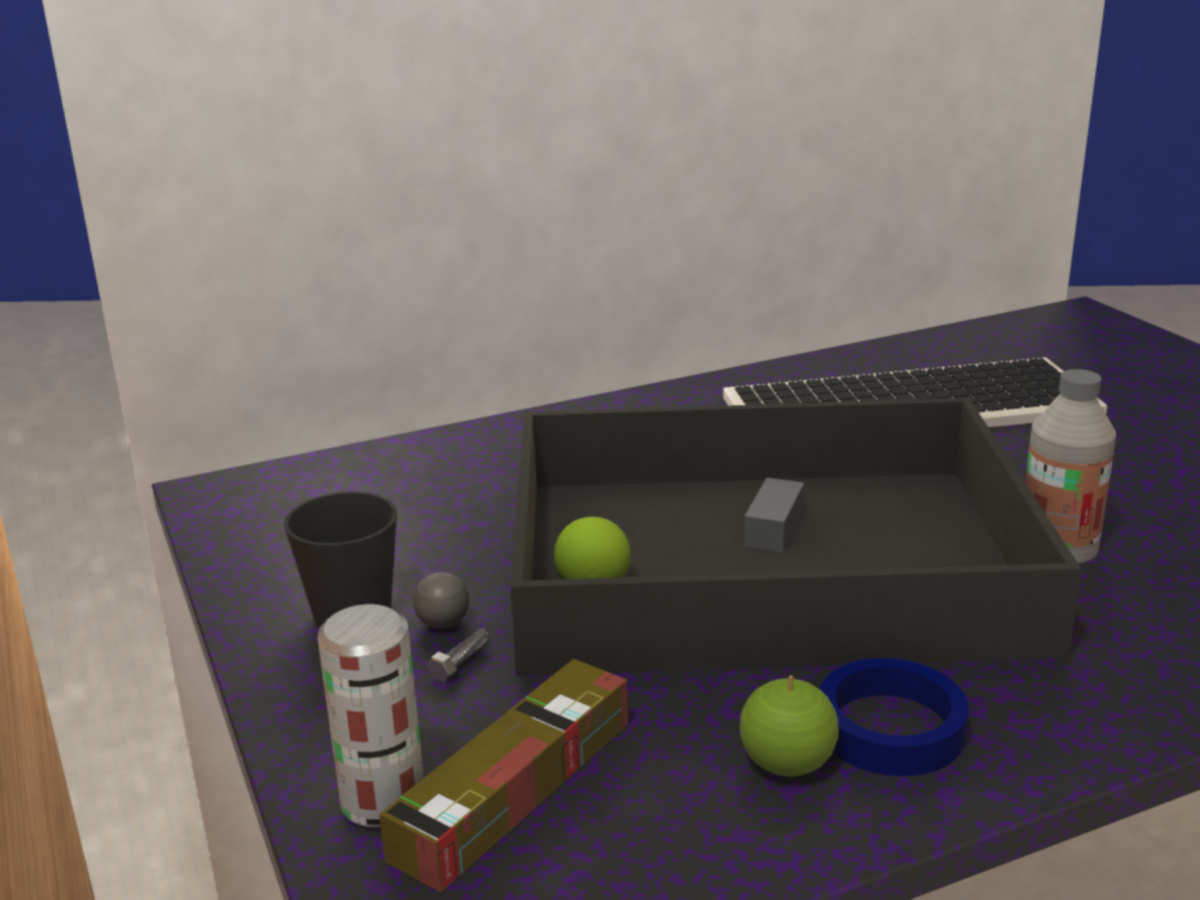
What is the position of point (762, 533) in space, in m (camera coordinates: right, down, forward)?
(0.134, 0.069, 1.129)

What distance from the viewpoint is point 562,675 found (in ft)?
3.02

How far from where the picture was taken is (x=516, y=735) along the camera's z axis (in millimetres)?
862

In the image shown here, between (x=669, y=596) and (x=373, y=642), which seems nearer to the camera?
(x=373, y=642)

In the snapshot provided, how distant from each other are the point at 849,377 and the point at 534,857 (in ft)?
2.45

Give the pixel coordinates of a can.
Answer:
[370,709]

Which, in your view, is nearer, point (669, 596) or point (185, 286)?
point (669, 596)

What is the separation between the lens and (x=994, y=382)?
1.40 meters

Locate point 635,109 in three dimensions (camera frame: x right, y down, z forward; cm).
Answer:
(3.6, -34.5, 138.4)

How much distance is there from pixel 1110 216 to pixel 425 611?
12.355 ft

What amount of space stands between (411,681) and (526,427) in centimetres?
40.9

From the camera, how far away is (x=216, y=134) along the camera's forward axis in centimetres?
122.6

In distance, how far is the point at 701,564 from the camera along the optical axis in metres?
1.12

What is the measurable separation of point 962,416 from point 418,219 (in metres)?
0.55

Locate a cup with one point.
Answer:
(344, 563)

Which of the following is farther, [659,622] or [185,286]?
[185,286]

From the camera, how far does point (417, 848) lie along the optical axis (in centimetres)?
79.0

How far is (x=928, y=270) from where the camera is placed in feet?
5.32

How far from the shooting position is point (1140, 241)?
4293 mm
